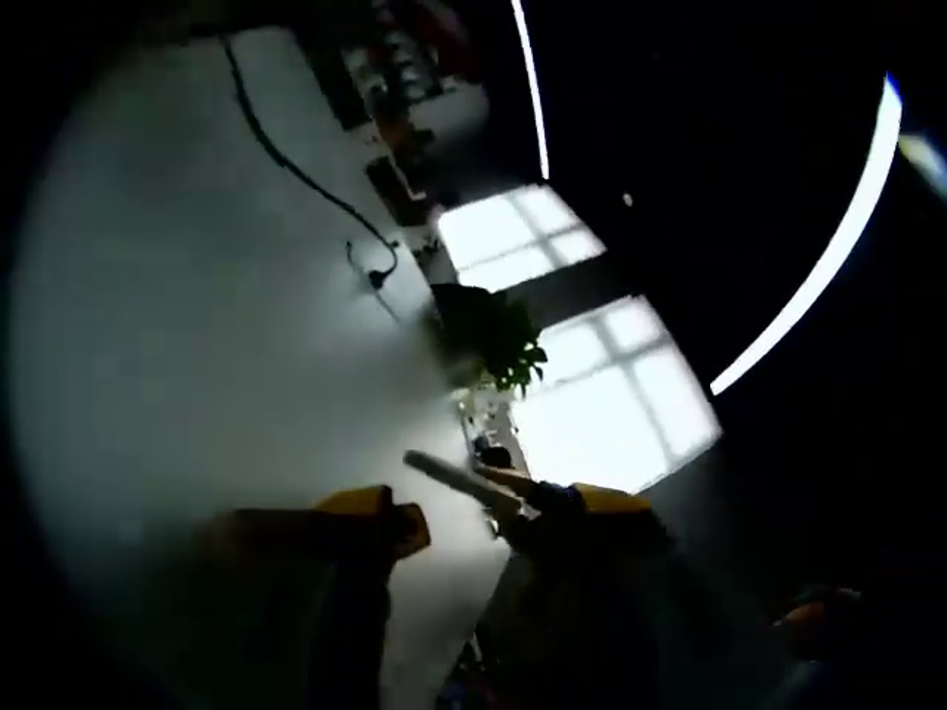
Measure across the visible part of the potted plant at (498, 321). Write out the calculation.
True size: about 26.9 cm
Edge pixels: (465, 352), (520, 302)
Apparent size = sqrt((520 - 465)^2 + (352 - 302)^2) = 74 px
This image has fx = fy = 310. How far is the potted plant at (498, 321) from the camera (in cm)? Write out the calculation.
Distance from the camera = focal length * true size / apparent size = 310 * 26.9 / 74 = 112.7 cm
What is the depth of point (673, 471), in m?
2.360
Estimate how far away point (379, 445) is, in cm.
31.7
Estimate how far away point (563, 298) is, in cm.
319.3
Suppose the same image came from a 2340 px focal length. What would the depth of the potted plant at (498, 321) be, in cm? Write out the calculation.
Distance from the camera = focal length * true size / apparent size = 2340 * 26.9 / 74 = 850.6 cm
